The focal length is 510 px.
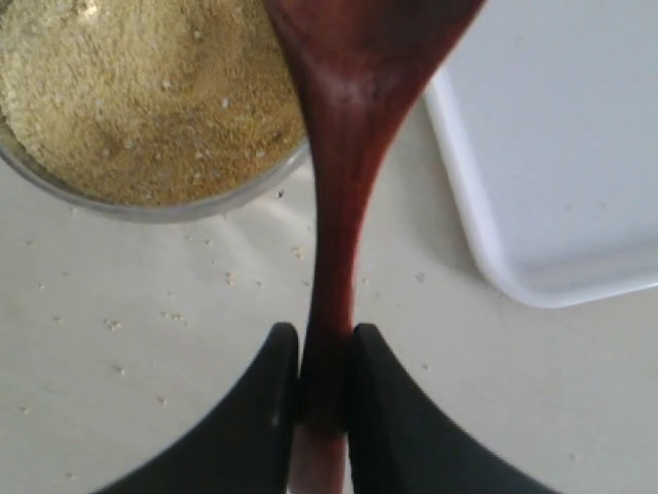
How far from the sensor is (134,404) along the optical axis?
0.215 meters

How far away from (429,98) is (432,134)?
1.8cm

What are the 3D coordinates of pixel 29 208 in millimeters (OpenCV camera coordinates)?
(-136, -8, 234)

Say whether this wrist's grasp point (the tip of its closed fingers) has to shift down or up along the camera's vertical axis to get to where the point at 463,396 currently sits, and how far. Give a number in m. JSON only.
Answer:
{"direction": "down", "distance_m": 0.043}

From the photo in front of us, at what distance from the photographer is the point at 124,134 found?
0.653 ft

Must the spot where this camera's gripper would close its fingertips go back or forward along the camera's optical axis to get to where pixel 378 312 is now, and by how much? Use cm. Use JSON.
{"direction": "forward", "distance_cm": 10.8}

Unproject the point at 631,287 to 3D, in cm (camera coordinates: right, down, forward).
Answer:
(13.5, 2.8, 22.7)

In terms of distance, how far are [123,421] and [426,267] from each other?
146mm

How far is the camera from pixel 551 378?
8.84 inches

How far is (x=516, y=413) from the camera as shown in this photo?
0.220 m

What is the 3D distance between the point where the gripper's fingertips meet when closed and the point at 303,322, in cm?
10.8

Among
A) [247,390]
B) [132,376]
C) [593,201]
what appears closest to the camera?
[247,390]

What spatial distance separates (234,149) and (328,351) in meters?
0.127

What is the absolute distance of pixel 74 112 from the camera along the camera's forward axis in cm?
19.6

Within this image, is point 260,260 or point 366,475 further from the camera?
point 260,260

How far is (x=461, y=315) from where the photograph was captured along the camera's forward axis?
0.753 ft

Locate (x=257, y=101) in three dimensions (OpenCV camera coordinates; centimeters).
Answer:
(-2.9, -5.2, 21.2)

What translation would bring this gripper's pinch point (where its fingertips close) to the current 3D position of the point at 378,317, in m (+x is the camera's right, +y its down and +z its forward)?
(0.024, 0.010, 0.108)

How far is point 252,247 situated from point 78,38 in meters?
0.109

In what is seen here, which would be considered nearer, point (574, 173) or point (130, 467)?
point (130, 467)

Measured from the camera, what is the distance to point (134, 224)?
234 mm

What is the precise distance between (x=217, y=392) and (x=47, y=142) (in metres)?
0.120

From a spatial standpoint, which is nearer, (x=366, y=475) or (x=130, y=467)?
(x=366, y=475)

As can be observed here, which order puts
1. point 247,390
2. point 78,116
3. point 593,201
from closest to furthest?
point 247,390 < point 78,116 < point 593,201

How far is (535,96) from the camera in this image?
0.256m

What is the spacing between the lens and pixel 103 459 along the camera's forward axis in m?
0.210

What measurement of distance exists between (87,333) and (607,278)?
9.08 inches
